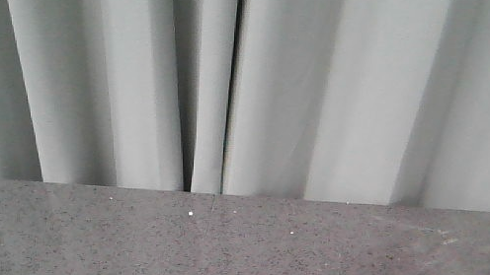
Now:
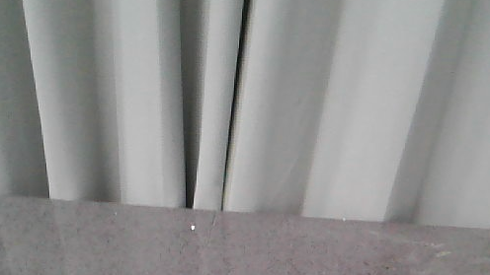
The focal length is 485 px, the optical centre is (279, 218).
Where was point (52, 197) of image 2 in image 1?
[45, 181]
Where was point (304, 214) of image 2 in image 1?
[306, 197]
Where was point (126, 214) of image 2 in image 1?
[122, 199]
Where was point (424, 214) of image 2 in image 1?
[431, 196]
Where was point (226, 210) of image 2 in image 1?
[226, 193]
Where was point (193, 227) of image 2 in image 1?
[191, 213]
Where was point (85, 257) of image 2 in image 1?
[79, 249]
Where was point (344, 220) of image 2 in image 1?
[348, 203]
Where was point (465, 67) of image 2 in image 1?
[482, 42]
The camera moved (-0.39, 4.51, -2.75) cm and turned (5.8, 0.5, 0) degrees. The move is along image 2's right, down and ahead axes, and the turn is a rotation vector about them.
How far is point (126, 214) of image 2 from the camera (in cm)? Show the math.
Same point in image 1: (122, 199)
Lens distortion: small
Without the rotation = (122, 199) rotated by (-5.8, -0.5, 0) degrees = (117, 248)
Shift in y = 248 - 214 = 34 px
Pixels from centre = 248 - 218 = 30 px
Depth = (focal length · move down - pixels from centre · move ahead) / shift = (485 · 4.51 - 30 · (-2.75)) / 34 = (2187.35 - (-82.5)) / 34 = 2269.85 / 34 = 66.8 cm
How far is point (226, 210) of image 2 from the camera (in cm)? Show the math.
Same point in image 1: (226, 193)
Lens distortion: small
Without the rotation = (226, 193) rotated by (-5.8, -0.5, 0) degrees = (222, 242)
Shift in y = 242 - 210 = 32 px
Pixels from centre = 242 - 218 = 24 px
Depth = (focal length · move down - pixels from centre · move ahead) / shift = (485 · 4.51 - 24 · (-2.75)) / 32 = (2187.35 - (-66)) / 32 = 2253.35 / 32 = 70.4 cm
